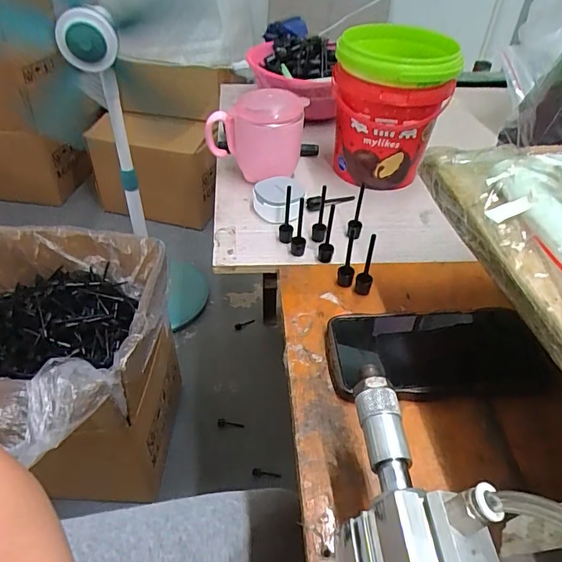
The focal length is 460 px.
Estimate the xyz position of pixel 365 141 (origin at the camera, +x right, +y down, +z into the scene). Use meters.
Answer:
(0.096, -0.159, 0.523)

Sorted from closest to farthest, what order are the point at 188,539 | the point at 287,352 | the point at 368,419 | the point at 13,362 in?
the point at 368,419, the point at 287,352, the point at 188,539, the point at 13,362

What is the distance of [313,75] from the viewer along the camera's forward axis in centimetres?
63.4

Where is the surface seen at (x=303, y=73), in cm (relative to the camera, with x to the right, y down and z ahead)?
(3.2, -29.3, 64.8)

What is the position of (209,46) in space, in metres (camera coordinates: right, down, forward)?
(-0.231, -0.754, 1.474)

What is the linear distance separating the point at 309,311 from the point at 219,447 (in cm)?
80.5

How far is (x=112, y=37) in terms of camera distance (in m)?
0.823

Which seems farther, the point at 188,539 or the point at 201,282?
the point at 201,282

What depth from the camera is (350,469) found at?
299mm

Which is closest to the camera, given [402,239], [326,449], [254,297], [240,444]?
[326,449]

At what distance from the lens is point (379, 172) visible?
1.777 ft

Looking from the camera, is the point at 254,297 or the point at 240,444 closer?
the point at 240,444

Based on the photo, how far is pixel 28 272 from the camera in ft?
3.219

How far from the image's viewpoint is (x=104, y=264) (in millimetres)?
939

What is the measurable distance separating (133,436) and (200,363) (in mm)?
435

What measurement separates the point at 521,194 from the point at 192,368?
106.5 cm

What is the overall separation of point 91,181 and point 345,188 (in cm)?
142.4

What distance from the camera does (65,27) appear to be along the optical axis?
85.8cm

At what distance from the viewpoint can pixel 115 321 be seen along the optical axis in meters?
0.884

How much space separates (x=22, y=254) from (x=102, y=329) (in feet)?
0.829

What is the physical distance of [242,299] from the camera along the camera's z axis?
143.1cm

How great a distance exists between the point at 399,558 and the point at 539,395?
217 mm

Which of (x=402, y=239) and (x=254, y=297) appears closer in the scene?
(x=402, y=239)
